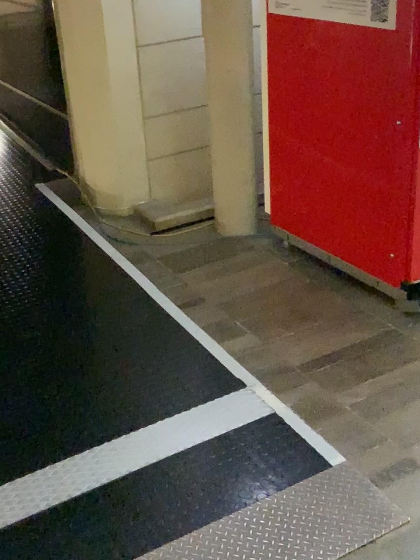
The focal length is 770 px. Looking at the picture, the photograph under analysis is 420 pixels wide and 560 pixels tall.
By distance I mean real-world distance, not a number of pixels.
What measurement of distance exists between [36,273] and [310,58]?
4.68 ft

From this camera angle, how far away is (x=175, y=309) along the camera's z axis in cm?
302

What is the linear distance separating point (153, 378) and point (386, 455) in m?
0.78

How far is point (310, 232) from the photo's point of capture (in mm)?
3384

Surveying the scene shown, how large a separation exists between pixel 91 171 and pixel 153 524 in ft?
7.76

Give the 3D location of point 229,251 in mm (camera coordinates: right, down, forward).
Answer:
(92, -133, 3587)

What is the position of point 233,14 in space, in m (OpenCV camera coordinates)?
(0.10, -1.15, 3.28)

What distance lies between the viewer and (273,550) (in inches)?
77.8

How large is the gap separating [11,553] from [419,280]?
1.75m

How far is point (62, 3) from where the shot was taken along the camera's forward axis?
3.67 m

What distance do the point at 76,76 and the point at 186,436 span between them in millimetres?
2179

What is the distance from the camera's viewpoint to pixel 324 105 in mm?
3049

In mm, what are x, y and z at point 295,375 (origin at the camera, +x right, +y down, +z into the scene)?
(288, 321, 2666)

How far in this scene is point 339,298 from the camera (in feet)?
10.3

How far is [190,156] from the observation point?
4140 millimetres

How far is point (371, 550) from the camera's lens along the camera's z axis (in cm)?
198

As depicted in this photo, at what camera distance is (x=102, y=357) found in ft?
8.91
